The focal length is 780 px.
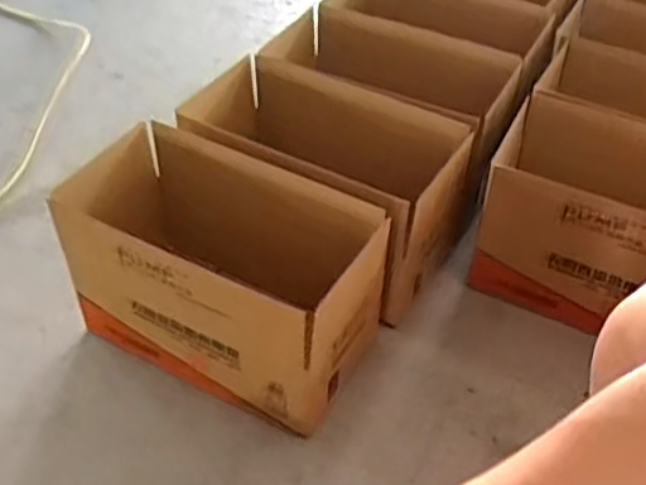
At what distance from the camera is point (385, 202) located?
34.60 inches

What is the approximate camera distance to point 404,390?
93.8 centimetres

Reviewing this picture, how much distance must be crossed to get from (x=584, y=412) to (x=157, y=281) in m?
0.585

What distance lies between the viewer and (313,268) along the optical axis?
103.0cm

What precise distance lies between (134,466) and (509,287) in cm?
51.2

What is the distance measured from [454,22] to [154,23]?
0.549 m

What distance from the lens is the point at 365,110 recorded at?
1021 mm

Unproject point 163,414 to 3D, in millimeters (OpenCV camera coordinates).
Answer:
(-187, 202, 929)

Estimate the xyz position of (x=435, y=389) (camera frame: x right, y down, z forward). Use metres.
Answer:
(0.137, 0.179, 0.946)

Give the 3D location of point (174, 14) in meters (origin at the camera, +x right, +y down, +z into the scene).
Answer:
(-0.274, -0.421, 1.461)

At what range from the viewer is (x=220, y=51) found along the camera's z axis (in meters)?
1.473

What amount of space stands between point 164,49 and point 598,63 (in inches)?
30.35

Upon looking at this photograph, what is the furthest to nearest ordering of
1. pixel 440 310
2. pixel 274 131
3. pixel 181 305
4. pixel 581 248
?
1. pixel 274 131
2. pixel 440 310
3. pixel 581 248
4. pixel 181 305

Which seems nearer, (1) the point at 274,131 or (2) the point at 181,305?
(2) the point at 181,305

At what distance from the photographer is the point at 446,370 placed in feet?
3.165

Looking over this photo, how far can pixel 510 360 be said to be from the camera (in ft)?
3.241

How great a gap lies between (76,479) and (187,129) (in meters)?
0.414

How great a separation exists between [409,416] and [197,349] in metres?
0.260

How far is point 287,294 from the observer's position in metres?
1.089

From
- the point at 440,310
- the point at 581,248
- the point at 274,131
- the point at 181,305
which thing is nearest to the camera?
the point at 181,305

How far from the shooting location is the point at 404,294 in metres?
1.003

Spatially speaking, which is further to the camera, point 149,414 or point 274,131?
point 274,131

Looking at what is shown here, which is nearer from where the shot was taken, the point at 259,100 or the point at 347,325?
the point at 347,325
